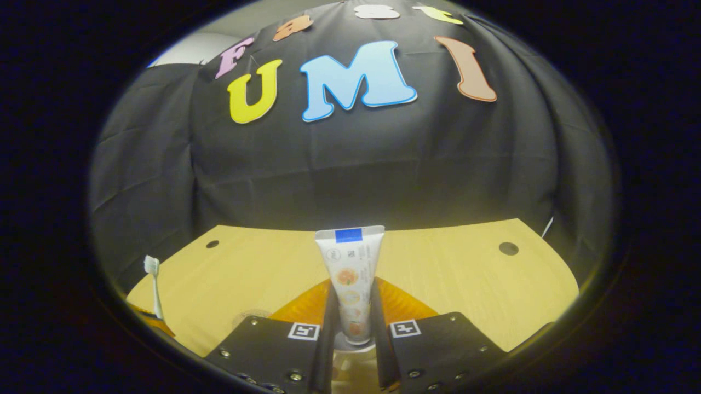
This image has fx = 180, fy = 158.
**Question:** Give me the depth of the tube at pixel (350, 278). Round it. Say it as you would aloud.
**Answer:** eleven centimetres

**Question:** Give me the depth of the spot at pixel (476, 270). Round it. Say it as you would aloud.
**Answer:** twenty-four centimetres

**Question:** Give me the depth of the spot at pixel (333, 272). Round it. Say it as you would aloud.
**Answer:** eleven centimetres

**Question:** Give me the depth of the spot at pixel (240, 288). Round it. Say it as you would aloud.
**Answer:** twenty-six centimetres

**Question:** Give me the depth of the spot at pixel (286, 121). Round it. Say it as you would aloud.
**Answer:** fifty centimetres

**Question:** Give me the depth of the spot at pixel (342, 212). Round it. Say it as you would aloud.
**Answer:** fifty-three centimetres

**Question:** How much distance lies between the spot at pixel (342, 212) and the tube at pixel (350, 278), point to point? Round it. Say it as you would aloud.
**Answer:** forty-two centimetres

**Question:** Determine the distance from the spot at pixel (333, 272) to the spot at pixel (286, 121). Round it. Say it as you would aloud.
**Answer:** fifty-seven centimetres

